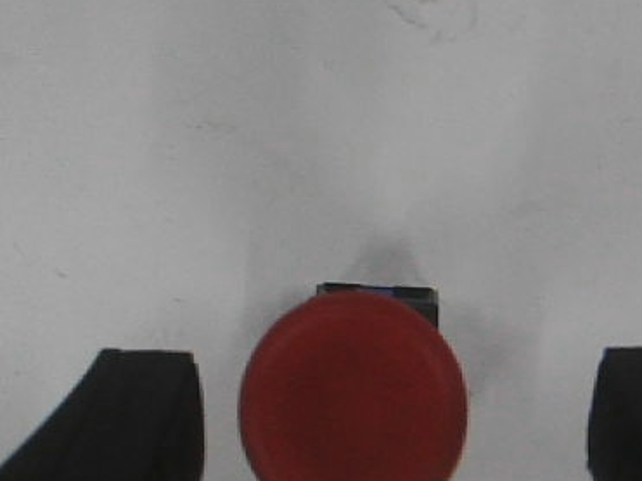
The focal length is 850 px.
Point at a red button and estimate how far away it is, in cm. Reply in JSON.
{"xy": [353, 393], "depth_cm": 14.2}
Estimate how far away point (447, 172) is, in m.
0.223
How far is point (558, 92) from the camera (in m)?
0.224
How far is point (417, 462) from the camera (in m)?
0.141
